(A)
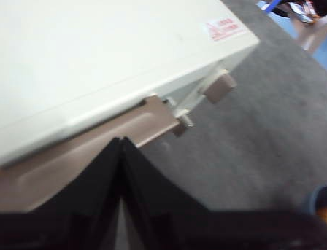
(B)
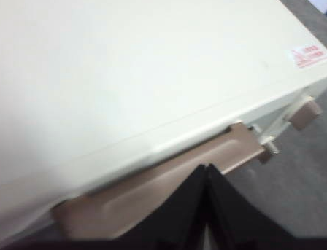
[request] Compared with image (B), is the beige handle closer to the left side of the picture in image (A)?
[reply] yes
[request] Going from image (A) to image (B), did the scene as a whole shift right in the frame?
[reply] yes
